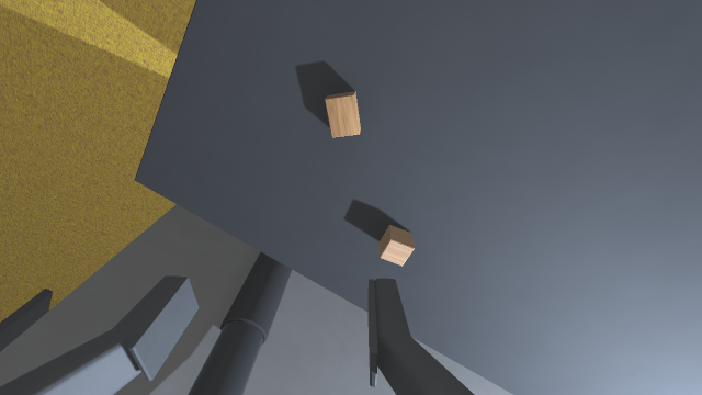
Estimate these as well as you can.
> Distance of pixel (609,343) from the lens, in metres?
approx. 0.495 m
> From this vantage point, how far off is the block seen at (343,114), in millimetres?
approx. 313 mm
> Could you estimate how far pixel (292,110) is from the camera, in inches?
approx. 13.3 in
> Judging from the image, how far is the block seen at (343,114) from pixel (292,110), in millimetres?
approx. 69 mm
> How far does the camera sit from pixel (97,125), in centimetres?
approx. 137.2 cm
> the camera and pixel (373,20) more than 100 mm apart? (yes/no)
yes
